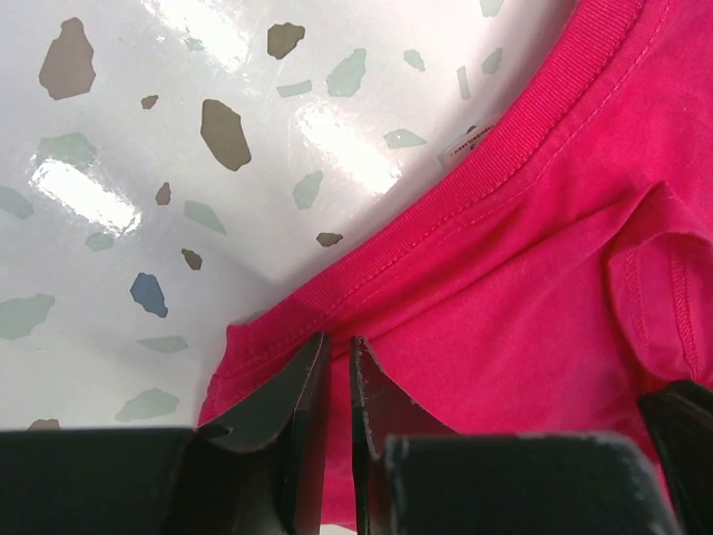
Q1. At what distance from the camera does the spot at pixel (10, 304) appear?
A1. 127 millimeters

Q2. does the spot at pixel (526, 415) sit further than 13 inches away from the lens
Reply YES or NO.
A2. NO

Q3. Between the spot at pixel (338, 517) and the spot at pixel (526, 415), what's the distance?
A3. 92 millimeters

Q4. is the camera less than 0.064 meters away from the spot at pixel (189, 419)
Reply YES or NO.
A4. NO

